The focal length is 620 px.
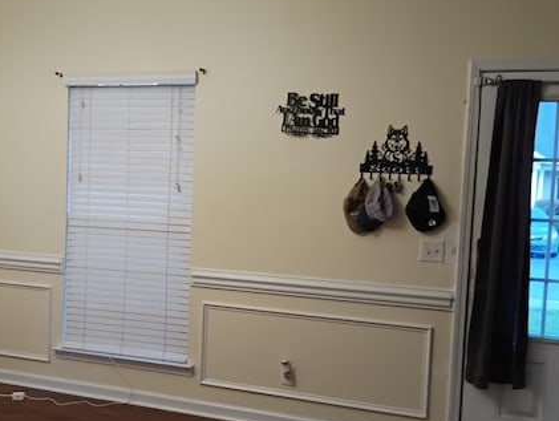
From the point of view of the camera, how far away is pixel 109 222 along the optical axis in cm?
381

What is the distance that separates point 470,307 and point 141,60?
232 centimetres

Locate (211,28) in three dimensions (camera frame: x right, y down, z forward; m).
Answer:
(-0.39, -1.05, 3.58)

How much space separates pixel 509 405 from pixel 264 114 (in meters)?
2.01

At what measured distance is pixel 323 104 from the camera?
136 inches

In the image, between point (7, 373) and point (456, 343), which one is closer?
point (456, 343)

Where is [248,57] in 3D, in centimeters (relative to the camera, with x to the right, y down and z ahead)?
(-18, -86, 353)

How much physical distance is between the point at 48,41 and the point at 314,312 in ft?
7.69

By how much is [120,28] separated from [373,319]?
226 centimetres

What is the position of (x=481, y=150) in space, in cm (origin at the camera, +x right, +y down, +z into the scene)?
(102, -30, 327)

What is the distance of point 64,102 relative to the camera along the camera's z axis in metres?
3.82

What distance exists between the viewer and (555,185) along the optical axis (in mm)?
3222

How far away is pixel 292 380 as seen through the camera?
11.6ft

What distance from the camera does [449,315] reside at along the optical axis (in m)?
3.36

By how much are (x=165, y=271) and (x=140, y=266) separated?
17cm

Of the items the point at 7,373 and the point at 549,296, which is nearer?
the point at 549,296

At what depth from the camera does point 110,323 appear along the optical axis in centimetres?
384

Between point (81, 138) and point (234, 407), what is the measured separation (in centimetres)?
189

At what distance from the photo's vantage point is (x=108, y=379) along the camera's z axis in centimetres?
383

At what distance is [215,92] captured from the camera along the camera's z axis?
3586 mm
